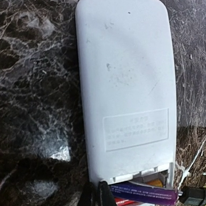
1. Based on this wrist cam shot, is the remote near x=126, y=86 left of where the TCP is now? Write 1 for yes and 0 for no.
0
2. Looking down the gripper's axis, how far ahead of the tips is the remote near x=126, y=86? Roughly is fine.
0.02 m.
